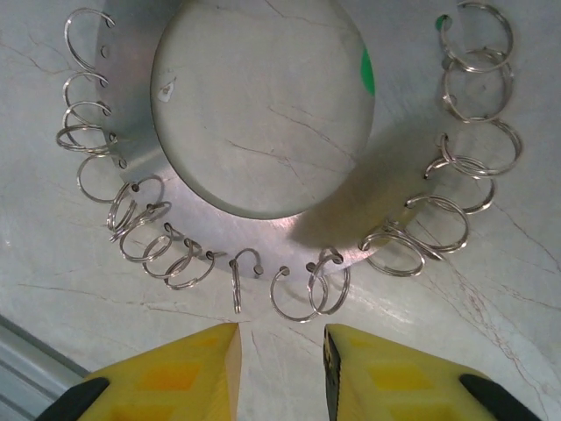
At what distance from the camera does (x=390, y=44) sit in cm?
11.4

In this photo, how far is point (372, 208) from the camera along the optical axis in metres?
0.128

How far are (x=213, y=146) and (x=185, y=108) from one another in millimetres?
19

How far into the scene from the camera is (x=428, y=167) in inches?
4.73

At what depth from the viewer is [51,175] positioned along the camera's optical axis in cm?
16.6

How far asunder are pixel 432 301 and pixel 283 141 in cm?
8.4

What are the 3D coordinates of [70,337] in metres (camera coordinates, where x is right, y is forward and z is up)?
(-0.115, 0.191, -0.070)

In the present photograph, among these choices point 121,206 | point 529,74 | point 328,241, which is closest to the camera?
point 529,74

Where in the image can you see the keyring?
(277,303)

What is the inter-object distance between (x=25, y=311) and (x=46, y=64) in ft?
0.450

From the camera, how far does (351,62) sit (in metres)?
0.118

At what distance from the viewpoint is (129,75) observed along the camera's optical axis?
0.466ft

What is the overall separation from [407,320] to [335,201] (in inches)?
2.19

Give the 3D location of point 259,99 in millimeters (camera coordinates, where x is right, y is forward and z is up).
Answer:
(-7, 130, 42)

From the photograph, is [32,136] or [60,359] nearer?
[32,136]

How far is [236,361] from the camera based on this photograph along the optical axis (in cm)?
8.7

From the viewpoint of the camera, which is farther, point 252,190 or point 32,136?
point 32,136

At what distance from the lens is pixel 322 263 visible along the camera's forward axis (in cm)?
13.8
